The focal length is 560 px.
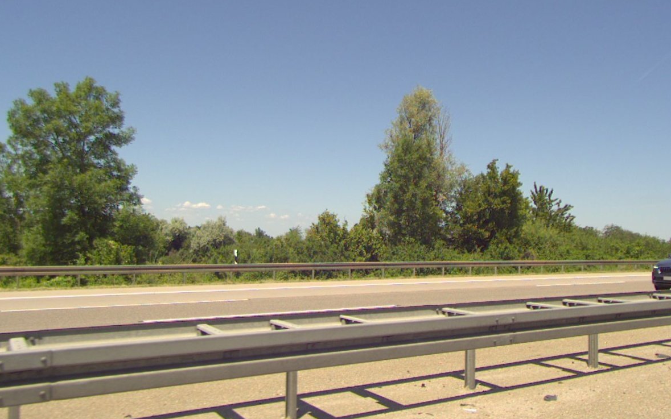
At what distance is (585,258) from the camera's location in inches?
1427

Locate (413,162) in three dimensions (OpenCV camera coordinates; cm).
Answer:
(456, -266, 3310)

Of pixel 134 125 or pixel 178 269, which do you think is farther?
pixel 134 125

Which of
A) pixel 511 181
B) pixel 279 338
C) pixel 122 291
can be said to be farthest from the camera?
pixel 511 181

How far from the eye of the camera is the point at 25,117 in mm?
25285

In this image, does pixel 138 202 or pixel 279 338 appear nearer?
pixel 279 338

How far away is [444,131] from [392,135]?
3.76m

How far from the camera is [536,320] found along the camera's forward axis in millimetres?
5601

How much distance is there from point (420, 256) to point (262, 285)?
13958 millimetres

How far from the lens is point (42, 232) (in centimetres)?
2500

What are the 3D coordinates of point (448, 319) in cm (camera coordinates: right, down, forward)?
(98, 92, 487)

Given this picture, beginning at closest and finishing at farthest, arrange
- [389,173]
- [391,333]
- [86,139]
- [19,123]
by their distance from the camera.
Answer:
[391,333] → [19,123] → [86,139] → [389,173]

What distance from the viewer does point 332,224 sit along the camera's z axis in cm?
3143

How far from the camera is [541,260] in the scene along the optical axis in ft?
111

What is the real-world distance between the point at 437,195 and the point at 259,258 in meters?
14.5

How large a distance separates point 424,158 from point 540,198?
2056 cm

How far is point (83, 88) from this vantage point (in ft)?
90.1

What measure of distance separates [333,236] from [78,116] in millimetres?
14417

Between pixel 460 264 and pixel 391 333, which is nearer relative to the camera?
pixel 391 333

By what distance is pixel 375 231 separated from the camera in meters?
31.5

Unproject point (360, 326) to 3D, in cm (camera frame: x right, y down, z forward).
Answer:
(20, 89, 440)

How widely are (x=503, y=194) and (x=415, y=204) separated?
23.3 ft

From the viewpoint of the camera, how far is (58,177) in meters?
25.8
